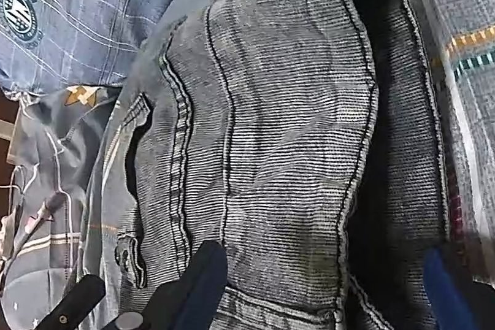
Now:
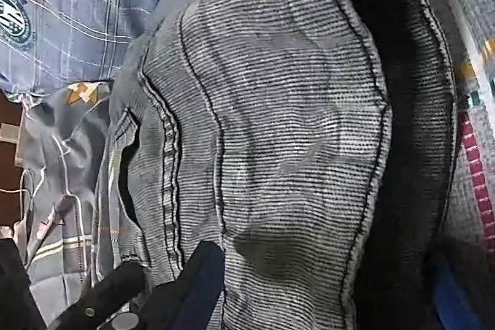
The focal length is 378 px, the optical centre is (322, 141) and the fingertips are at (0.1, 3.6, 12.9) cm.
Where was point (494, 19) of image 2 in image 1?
[460, 23]
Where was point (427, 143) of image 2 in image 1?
[405, 113]
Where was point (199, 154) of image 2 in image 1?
[210, 129]
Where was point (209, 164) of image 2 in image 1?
[219, 136]
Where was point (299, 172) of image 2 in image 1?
[297, 137]
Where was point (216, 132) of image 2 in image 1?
[229, 109]
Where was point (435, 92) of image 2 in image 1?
[411, 73]
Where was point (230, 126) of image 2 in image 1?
[242, 103]
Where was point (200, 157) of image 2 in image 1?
[211, 132]
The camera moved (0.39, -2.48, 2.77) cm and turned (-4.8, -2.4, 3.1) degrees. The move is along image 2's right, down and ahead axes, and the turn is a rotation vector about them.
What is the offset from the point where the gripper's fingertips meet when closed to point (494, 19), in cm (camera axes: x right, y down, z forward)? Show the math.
Match in image 1: (460, 23)
Lens distortion: significant, but it mostly cancels in the depth
With the camera's turn undone = (460, 23) rotated by (4.8, 2.4, -3.1) degrees = (475, -23)
Disparity in y = -23 - 19 = -42 px
Pixels from centre = -23 - 141 = -164 px
Depth = (focal length * move down - pixels from centre * move ahead) / disparity = (378 * (-2.48) - (-164) * 2.77) / (-42) = (-937.44 - (-454.28)) / (-42) = -483.16 / (-42) = 11.5 cm
Right of the camera ≈ 5.9 cm
Down from the camera ≈ -4.2 cm
Offset = (right, down, depth) - fingertips = (5.9, -4.2, 11.5) - (0.1, 3.6, 12.9) = (5.8, -7.8, -1.4) cm
Would closing now pinch that exact spot? no
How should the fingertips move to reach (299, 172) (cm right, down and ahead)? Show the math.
Match in image 1: (297, 137)
Lens distortion: small
With the camera's turn undone = (297, 137) rotated by (4.8, 2.4, -3.1) degrees = (312, 106)
Disparity in y = 106 - 172 = -66 px
Pixels from centre = 106 - 141 = -35 px
Depth = (focal length * move down - pixels from centre * move ahead) / disparity = (378 * (-2.48) - (-35) * 2.77) / (-66) = (-937.44 - (-96.95)) / (-66) = -840.49 / (-66) = 12.7 cm
Right of the camera = (x - centre x) * depth / focal length = (299 - 322) * 12.7 / 378 = -0.8 cm
Down from the camera = (y - centre y) * depth / focal length = (172 - 141) * 12.7 / 378 = 1.0 cm
Offset = (right, down, depth) - fingertips = (-0.8, 1.0, 12.7) - (0.1, 3.6, 12.9) = (-0.9, -2.6, -0.2) cm
Would closing now pinch that exact spot? no
